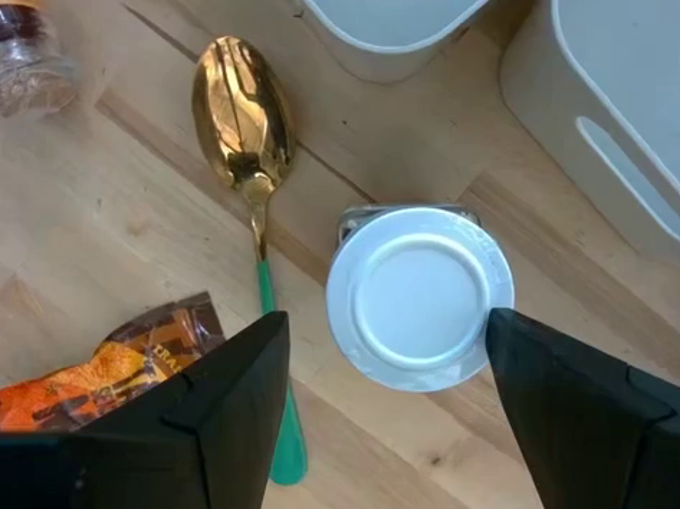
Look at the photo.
- If the green handle is going to bump into the white-lidded jar by moving sideways, it has to move which way in the picture, right or left?
- right
- If you read the image row by row starting at the top edge, which of the green handle or the white-lidded jar comes up first?
- the white-lidded jar
- Turn the photo upside down with a half-turn. Is the white-lidded jar then to the right or left of the green handle?
- left
- Which direction should the white-lidded jar be pushed, toward the camera or away from the camera, so it ends up the same distance from the lens as the green handle?
- away from the camera
- If the white-lidded jar gets picked up only if it is not closer to the camera than the green handle, does the white-lidded jar get picked up?
- no
- If the photo is trimmed a little at a time from the top, which of the green handle or the white-lidded jar gets cut off first?
- the white-lidded jar
